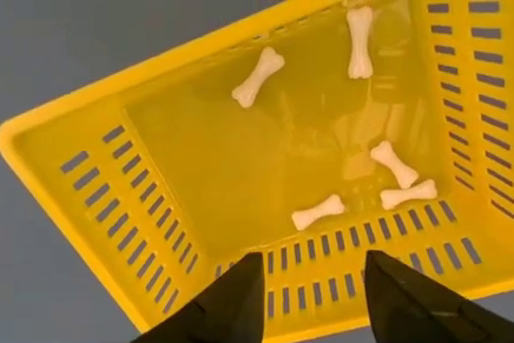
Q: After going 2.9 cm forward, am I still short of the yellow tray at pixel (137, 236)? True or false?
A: true
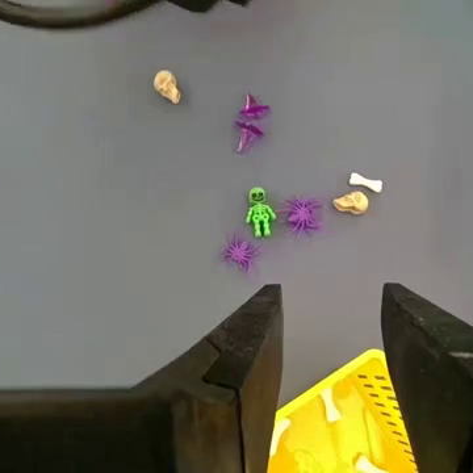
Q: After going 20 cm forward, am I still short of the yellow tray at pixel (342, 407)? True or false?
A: false
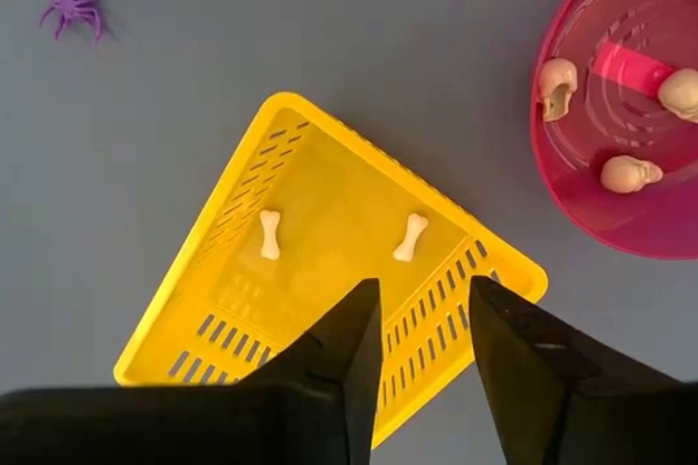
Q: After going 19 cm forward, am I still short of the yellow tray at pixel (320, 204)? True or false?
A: false
